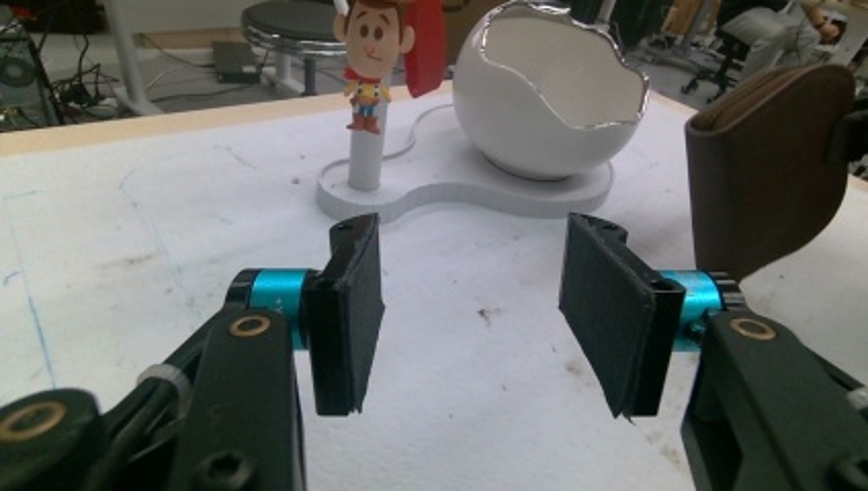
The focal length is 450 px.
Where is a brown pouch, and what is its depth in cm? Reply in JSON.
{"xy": [766, 168], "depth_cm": 22.2}
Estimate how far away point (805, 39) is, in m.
2.423
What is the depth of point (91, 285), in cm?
20.2
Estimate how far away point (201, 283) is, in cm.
21.4
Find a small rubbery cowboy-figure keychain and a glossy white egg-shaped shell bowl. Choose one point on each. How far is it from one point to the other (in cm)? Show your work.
Small rubbery cowboy-figure keychain: at (375, 33), depth ≈ 21.5 cm
Glossy white egg-shaped shell bowl: at (529, 117), depth ≈ 27.3 cm
Offset in the image plane ≈ 9.0 cm
Depth offset = 27.3 − 21.5 = 5.8 cm
Total distance = √(offset in the image plane² + depth offset²) = √(9.0² + 5.8²) = 10.7 cm
